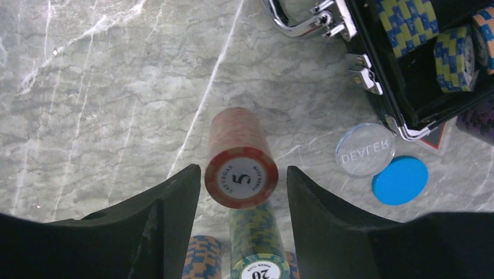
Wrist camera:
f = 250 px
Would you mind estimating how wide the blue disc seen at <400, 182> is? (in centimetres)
4.9 cm or so.

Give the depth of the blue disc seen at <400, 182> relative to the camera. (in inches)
Depth: 8.9 in.

